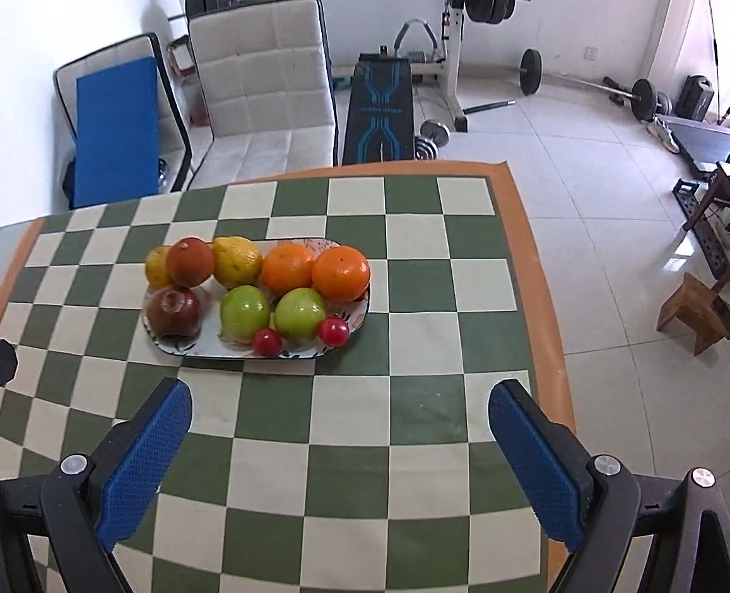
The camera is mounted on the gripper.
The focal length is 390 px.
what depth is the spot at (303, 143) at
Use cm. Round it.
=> 108 centimetres
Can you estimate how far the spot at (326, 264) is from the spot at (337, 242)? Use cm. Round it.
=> 10 centimetres
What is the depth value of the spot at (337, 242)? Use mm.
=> 502 millimetres
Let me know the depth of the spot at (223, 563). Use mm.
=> 304 millimetres
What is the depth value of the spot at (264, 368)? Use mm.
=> 416 millimetres
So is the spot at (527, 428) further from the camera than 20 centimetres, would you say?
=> no
